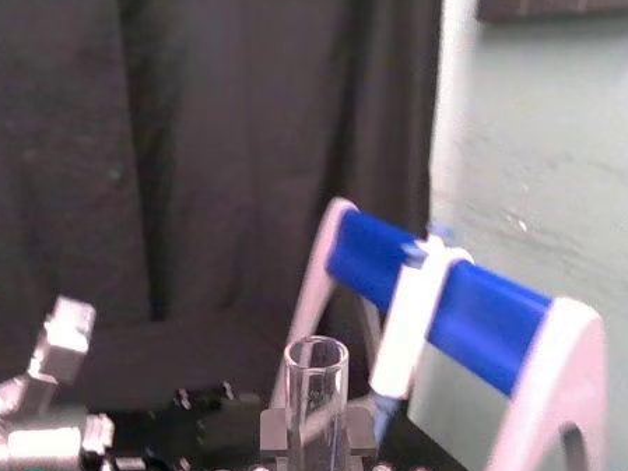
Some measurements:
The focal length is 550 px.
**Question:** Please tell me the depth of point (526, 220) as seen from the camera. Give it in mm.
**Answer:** The z-distance from the camera to point (526, 220) is 837 millimeters.

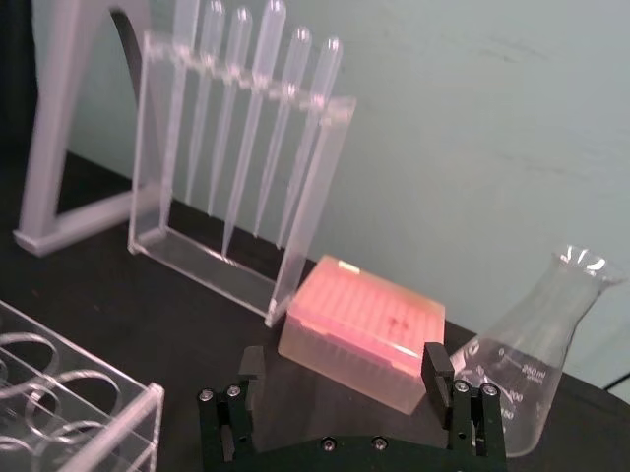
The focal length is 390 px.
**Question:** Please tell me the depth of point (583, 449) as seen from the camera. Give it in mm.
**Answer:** The z-distance from the camera to point (583, 449) is 306 millimeters.

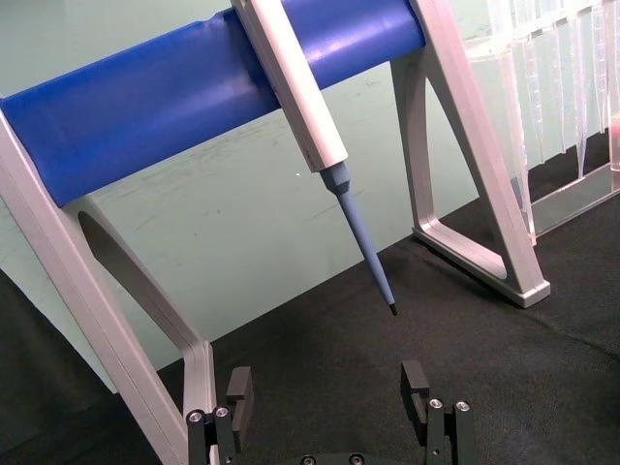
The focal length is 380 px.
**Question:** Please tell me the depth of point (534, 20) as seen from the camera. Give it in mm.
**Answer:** The z-distance from the camera to point (534, 20) is 295 millimeters.

